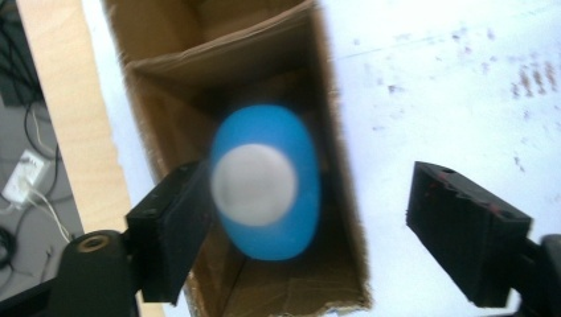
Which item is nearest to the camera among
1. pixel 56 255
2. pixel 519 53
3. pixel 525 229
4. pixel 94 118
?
pixel 525 229

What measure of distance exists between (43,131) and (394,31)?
1273 millimetres

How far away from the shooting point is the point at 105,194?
34.6 cm

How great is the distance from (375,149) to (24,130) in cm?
131.8

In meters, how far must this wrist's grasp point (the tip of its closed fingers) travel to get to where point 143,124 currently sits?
0.087

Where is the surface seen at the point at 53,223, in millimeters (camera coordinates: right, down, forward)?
(-890, 254, 1115)

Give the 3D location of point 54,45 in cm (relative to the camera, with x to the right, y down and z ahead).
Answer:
(-26.2, -13.2, 33.0)

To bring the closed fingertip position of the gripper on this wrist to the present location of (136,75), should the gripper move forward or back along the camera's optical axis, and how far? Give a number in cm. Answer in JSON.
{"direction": "forward", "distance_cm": 3.2}

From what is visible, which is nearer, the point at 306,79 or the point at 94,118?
the point at 306,79

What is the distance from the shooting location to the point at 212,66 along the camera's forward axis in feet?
0.620

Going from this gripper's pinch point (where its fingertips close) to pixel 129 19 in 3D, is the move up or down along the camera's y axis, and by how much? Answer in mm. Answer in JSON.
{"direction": "up", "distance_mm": 83}

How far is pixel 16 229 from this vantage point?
1.129m

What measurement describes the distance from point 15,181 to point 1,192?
0.074m

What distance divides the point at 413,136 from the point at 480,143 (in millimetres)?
65

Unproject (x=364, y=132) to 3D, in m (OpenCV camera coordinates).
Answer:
(0.085, -0.027, 0.291)

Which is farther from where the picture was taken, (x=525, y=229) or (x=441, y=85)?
(x=441, y=85)

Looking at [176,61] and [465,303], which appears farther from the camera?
[465,303]

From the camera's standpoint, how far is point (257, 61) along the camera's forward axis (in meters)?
0.214

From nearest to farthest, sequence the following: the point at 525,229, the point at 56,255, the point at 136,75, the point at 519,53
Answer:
the point at 525,229
the point at 136,75
the point at 519,53
the point at 56,255

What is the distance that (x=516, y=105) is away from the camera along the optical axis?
0.273m

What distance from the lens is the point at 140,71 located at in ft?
0.490

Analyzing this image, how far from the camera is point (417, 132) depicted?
285 millimetres

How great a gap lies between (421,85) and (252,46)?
0.188 meters

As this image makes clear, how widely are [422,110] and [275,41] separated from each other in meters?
0.179

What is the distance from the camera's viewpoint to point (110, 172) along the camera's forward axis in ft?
1.121

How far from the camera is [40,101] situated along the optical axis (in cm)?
104.3

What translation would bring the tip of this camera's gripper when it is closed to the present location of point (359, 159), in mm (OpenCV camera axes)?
(70, -7, 180)
